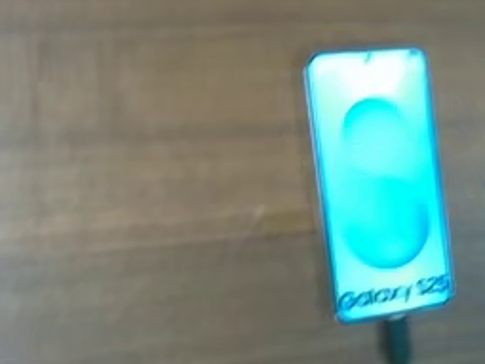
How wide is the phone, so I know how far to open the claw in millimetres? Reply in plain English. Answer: Edge to edge, the phone spans 71 mm.
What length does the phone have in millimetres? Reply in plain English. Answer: Tip to tip, the phone measures about 146 mm.
